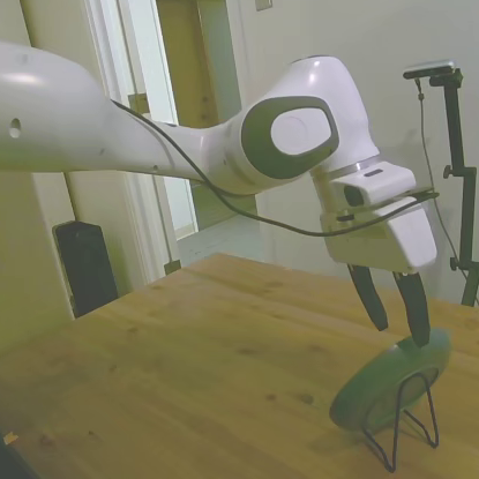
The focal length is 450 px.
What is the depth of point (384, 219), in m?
0.460
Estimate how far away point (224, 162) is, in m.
0.509
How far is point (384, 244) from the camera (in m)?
0.489
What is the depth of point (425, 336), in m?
0.516
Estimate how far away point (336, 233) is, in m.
0.599
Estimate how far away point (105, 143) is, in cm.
42.8
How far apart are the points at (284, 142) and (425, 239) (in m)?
0.174
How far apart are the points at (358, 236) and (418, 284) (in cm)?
8.8
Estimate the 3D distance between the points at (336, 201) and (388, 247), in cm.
7.7
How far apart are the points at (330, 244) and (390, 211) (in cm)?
17.6
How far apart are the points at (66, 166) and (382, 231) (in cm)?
31.9
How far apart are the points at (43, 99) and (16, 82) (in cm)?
2.1
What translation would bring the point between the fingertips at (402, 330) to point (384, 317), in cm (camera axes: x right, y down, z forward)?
-1.3, -0.6, 3.8
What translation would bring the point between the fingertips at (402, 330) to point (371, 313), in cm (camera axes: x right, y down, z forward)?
-3.1, -1.2, 3.8
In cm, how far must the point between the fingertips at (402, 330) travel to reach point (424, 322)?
5.5
